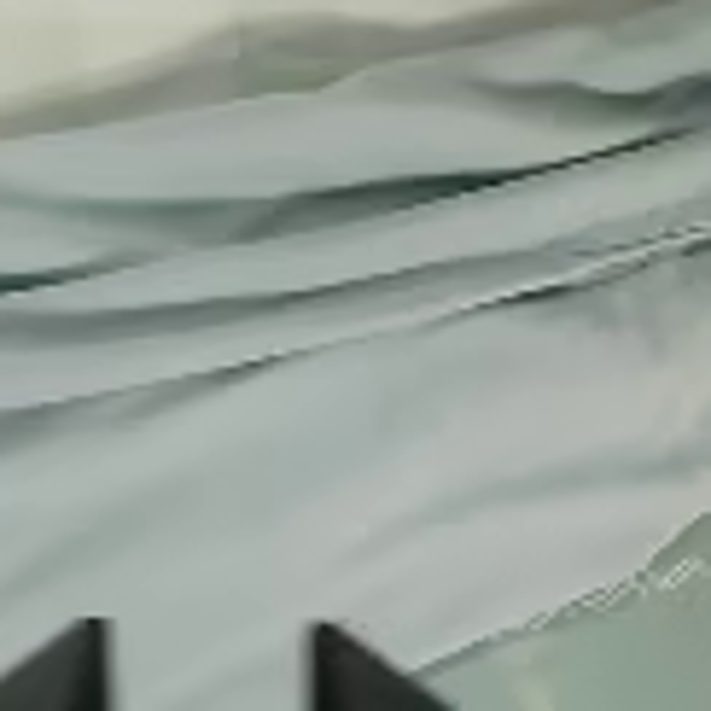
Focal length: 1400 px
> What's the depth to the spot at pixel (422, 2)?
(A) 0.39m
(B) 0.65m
A
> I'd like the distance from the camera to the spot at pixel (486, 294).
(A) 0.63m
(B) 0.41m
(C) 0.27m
B
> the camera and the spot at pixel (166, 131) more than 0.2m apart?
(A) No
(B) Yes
B
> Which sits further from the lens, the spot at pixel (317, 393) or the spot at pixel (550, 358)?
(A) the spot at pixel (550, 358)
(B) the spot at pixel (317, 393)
A
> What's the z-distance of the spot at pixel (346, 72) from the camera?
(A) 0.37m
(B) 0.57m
A
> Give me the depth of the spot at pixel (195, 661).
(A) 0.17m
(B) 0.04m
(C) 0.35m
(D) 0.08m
C
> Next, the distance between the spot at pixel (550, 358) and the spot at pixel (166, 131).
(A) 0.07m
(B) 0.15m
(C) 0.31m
B
